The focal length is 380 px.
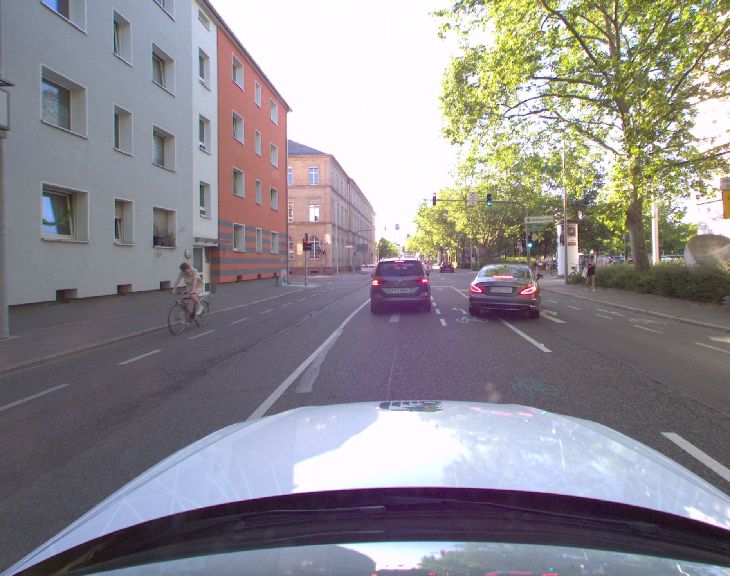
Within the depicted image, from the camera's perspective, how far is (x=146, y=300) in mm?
13416

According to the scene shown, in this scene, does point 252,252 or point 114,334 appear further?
point 252,252

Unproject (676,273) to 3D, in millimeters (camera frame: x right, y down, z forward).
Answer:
(10342, -444, 11524)

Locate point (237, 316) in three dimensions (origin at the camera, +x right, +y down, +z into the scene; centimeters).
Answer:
(-375, 79, 1204)

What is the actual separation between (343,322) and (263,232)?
14.4 m

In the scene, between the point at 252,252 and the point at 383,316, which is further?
the point at 252,252

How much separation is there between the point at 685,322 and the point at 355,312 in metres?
8.60

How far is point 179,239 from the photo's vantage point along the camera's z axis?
14789 mm

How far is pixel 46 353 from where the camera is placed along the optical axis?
7.62 meters

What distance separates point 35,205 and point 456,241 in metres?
63.3

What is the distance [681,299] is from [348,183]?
1902 inches

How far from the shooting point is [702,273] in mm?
10274

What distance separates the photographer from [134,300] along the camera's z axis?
1287cm

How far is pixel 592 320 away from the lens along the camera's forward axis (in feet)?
29.6

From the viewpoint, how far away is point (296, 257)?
4429 centimetres

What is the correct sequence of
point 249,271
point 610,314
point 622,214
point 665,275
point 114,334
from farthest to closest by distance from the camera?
point 249,271 > point 622,214 > point 665,275 > point 610,314 > point 114,334

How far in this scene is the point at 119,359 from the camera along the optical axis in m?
7.15

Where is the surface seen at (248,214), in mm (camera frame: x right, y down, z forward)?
(-6036, -3941, 20689)

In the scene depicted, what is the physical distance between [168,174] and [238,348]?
31.0 ft

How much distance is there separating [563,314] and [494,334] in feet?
13.0

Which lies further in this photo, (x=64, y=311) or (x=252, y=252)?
(x=252, y=252)

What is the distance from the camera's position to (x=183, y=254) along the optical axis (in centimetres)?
1499

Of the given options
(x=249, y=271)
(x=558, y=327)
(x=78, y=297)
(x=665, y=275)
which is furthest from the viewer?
(x=249, y=271)
